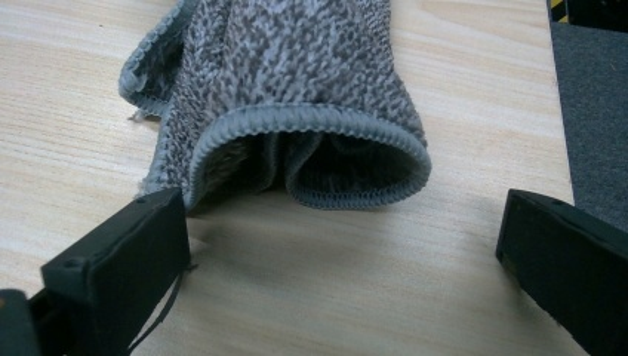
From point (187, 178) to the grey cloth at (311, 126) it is 4.1 cm.
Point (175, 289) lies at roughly 9.1 cm from the camera.
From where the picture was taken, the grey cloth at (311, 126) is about 5.8 cm away.
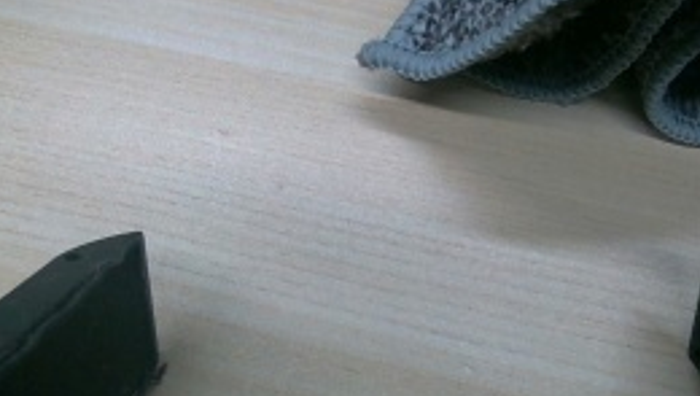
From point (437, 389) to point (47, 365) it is 5.8 cm.
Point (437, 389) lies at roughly 9.3 cm from the camera.
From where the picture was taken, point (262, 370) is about 9.6 cm away.
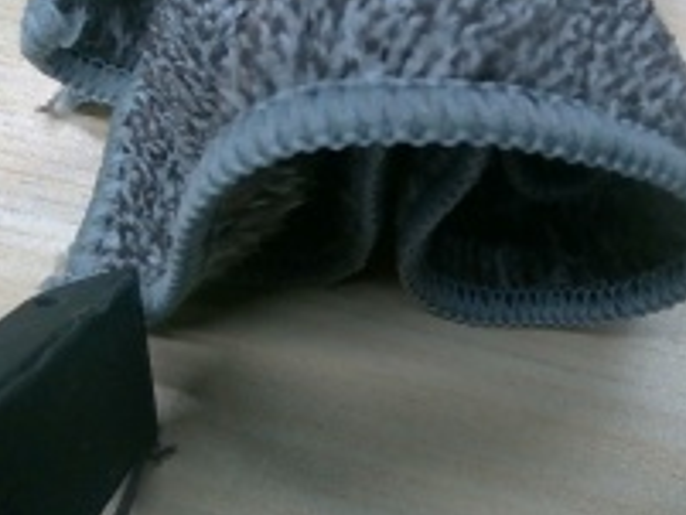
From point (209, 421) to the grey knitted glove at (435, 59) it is 6.0 cm.
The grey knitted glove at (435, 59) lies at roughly 6.0 cm from the camera.
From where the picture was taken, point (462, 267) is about 9.8 cm away.
